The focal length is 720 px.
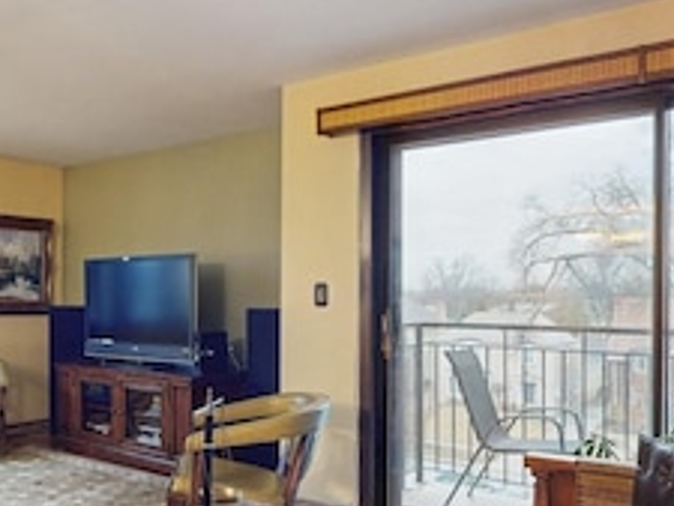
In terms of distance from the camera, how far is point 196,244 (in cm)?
536

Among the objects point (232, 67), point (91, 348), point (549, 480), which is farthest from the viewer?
point (91, 348)

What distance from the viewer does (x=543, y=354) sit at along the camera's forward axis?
4.37 meters

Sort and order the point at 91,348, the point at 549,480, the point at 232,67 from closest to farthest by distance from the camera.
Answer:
the point at 549,480
the point at 232,67
the point at 91,348

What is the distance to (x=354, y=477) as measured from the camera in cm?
381

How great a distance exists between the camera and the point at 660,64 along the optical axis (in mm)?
3250

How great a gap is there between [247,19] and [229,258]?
2357 millimetres

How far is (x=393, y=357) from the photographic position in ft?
12.8

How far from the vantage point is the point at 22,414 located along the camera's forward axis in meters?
5.62

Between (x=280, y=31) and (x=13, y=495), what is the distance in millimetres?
2874

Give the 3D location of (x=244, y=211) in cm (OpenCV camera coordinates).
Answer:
(-71, -29, 517)

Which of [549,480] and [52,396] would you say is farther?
[52,396]

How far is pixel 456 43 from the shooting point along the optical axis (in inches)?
142

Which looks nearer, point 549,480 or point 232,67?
point 549,480

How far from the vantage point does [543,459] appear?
2.66m

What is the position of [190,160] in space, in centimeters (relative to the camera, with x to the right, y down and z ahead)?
(-116, -70, 544)

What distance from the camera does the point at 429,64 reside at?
3712mm

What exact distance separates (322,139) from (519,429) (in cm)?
195

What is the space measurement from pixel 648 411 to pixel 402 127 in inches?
66.6

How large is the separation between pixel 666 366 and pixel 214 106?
271 centimetres

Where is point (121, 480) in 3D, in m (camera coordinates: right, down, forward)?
(-1.37, 1.43, 4.29)

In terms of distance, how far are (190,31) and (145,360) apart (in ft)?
8.06
